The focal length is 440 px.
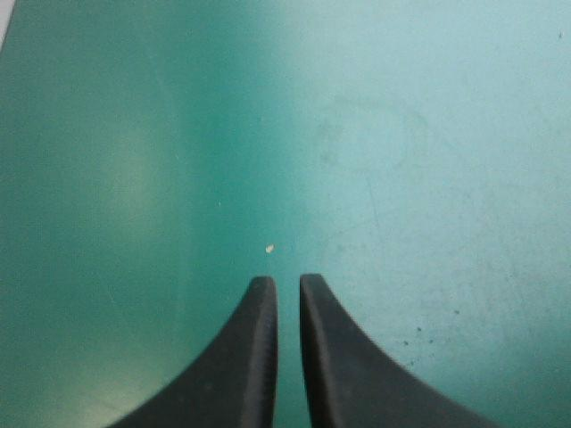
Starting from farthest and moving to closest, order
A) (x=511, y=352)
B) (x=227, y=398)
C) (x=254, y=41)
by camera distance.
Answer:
(x=254, y=41)
(x=511, y=352)
(x=227, y=398)

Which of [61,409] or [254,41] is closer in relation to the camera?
[61,409]

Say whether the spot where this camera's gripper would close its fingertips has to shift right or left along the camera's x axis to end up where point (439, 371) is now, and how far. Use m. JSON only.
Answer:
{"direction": "right", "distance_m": 0.106}

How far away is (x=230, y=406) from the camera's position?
63 mm

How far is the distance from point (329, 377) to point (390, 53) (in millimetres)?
403

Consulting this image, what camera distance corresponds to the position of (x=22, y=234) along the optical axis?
368 mm

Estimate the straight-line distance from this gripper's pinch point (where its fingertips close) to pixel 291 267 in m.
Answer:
0.223

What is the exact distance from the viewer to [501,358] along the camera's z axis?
1.001 feet

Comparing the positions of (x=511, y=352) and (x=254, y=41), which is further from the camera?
(x=254, y=41)

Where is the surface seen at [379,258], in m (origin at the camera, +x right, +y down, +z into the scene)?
(0.075, 0.051, 0.341)

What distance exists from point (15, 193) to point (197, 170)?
15.8 cm

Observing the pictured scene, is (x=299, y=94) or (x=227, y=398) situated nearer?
(x=227, y=398)

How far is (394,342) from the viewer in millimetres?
313

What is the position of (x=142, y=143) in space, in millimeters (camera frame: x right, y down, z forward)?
(-126, -44, 400)

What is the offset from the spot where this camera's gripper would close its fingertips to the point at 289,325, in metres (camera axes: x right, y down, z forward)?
(0.004, 0.066, 0.203)

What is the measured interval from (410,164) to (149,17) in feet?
1.017

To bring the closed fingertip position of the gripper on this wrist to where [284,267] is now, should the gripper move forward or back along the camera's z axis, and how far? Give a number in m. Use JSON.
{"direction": "forward", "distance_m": 0.222}

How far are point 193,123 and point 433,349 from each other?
0.272m

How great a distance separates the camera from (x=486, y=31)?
0.429 meters

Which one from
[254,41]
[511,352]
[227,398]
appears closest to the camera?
[227,398]

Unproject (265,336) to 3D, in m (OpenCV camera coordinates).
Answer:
(-0.003, 0.029, 0.087)

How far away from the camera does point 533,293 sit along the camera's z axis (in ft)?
1.058

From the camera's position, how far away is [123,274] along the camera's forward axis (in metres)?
0.347

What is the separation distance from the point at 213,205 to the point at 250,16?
21.5cm

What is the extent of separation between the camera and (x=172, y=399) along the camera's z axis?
2.60 inches

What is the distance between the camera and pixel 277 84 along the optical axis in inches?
16.51

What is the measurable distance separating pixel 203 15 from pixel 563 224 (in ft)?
1.260
